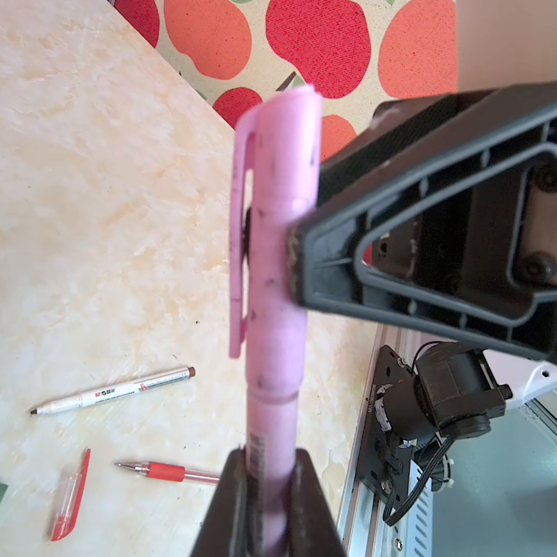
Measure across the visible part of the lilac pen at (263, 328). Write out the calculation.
True size ≈ 8.6 cm
Edge pixels: (249, 527), (281, 93)
Size in the image = √((281 − 249)² + (527 − 93)²) = 435 px
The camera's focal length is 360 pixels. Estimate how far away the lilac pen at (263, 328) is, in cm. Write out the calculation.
Distance from the camera = focal length × true size ÷ size in the image = 360 × 8.6 ÷ 435 = 7.1 cm
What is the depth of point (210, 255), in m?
0.446
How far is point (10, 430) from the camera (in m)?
0.252
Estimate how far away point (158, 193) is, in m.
0.450
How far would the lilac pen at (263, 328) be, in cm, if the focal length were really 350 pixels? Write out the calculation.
Distance from the camera = focal length × true size ÷ size in the image = 350 × 8.6 ÷ 435 = 6.9 cm
